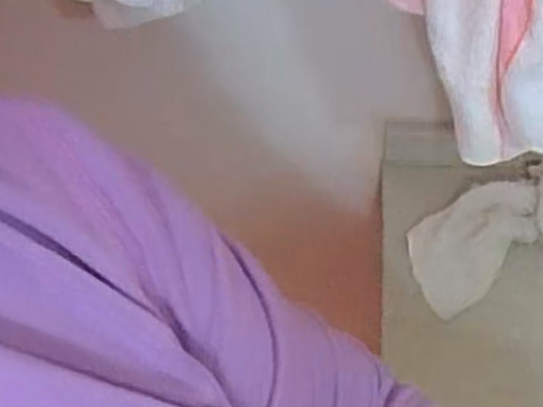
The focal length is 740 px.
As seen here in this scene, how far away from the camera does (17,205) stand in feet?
0.626

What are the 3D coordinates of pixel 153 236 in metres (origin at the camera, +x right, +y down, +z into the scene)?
(-0.035, 0.010, 0.217)

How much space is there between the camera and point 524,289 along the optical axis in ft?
2.015

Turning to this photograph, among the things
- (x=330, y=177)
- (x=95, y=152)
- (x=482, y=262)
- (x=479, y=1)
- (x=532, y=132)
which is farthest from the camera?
(x=330, y=177)

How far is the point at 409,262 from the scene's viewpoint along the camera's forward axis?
0.636 metres

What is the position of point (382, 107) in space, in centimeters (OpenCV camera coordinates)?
(10.8, -9.3, 71.9)

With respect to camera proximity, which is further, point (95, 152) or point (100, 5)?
point (100, 5)

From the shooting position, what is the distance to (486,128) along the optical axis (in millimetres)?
531

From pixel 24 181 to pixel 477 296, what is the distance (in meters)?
0.483

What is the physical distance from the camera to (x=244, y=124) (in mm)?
782

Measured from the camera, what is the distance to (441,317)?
60.1 centimetres

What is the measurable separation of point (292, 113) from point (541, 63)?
1.074ft

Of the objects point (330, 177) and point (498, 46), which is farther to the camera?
point (330, 177)

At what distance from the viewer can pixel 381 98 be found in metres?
0.713

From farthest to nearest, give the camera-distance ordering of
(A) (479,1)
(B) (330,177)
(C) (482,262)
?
1. (B) (330,177)
2. (C) (482,262)
3. (A) (479,1)

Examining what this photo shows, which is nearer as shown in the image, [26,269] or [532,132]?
[26,269]

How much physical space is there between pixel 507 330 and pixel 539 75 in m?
0.216

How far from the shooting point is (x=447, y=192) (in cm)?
72.2

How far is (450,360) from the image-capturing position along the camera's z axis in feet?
1.884

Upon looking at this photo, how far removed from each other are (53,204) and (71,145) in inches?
0.82

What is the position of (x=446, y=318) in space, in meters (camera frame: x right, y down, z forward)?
(0.142, 0.094, 0.601)

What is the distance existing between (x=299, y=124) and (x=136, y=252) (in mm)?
567

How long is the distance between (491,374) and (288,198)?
1.020 ft
